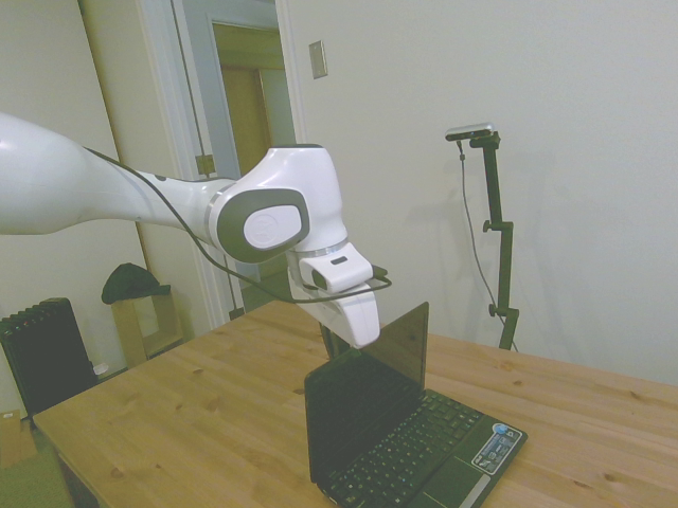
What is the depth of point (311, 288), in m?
0.56
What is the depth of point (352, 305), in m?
0.50
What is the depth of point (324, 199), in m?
0.51
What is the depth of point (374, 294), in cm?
51.7
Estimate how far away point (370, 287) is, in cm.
51.9
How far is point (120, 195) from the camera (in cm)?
48.3
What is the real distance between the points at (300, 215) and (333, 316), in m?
0.15
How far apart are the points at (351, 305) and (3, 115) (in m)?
0.38
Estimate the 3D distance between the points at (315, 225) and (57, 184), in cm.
26.5
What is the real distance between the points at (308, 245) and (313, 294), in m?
0.10
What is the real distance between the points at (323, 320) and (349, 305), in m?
0.10
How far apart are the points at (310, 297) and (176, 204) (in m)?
0.22
